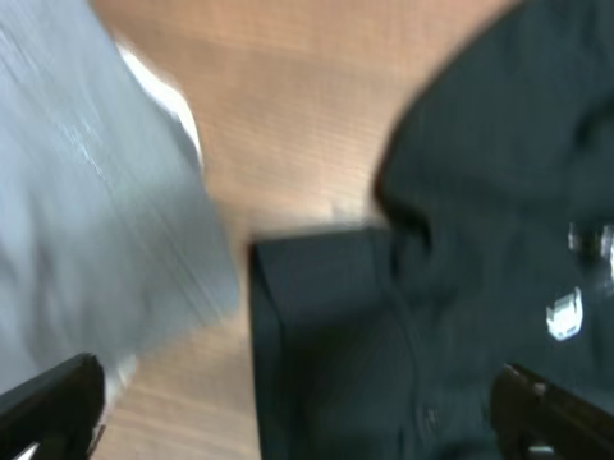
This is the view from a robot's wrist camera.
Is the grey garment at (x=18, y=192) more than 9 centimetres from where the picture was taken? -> Yes.
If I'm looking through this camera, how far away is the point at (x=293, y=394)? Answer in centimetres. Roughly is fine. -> I'd estimate 22 centimetres.
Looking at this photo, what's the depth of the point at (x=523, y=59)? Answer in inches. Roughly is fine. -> That's 11 inches.
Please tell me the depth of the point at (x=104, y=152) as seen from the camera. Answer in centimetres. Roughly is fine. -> I'd say 15 centimetres.
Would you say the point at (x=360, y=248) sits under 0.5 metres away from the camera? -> Yes.
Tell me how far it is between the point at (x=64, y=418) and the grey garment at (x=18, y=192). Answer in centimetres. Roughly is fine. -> They're about 10 centimetres apart.
